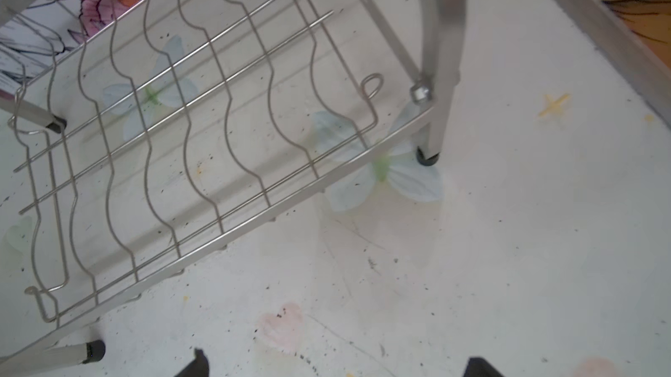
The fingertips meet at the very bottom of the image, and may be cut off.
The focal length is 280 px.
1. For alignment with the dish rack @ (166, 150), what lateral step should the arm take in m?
Left: 0.167m.
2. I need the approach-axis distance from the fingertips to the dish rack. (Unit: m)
~0.204m.
